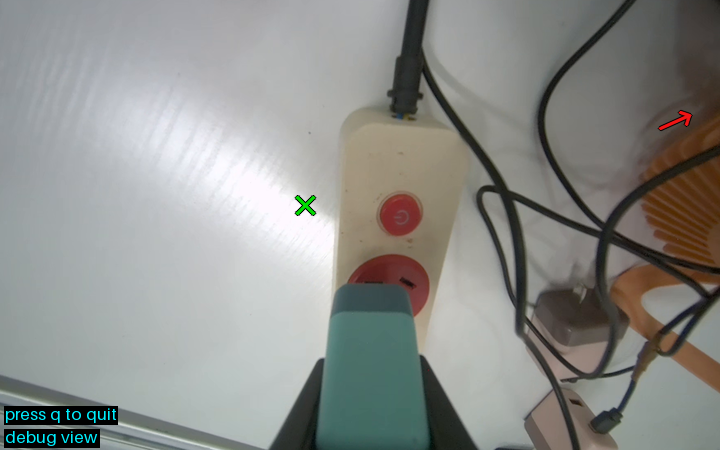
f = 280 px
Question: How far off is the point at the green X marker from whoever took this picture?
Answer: The depth is 123 mm.

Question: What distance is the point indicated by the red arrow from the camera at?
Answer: Roughly 123 mm from the viewpoint.

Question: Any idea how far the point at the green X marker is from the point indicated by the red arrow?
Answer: roughly 183 mm

